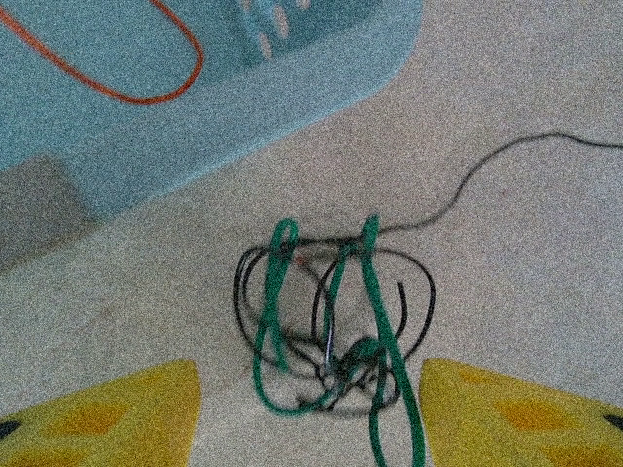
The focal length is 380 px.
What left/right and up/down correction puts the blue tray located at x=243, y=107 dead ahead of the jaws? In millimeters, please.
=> left: 10 and up: 65
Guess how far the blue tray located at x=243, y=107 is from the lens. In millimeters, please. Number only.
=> 56
